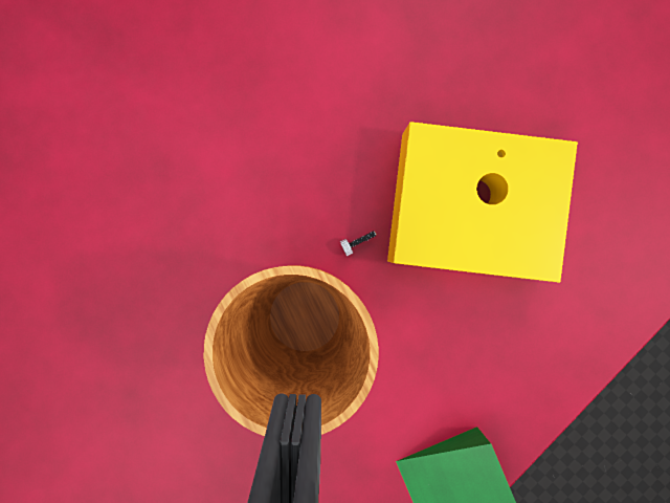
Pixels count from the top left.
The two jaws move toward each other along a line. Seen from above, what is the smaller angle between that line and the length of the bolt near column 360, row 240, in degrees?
Roughly 27°.

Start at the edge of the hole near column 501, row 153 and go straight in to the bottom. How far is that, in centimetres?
Roughly 0.5 cm.

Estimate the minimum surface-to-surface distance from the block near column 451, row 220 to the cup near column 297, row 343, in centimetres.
Roughly 3.9 cm.

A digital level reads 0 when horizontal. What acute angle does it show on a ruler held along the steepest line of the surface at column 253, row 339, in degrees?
Roughly 82°.

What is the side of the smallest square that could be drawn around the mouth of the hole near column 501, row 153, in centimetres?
Roughly 0.6 cm.

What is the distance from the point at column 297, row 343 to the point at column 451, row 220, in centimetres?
Roughly 13.8 cm.

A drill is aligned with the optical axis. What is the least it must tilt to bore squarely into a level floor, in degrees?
Roughly 1°.

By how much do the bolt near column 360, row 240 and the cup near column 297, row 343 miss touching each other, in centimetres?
Roughly 2.4 cm.

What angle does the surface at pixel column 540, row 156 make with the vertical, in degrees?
Roughly 90°.

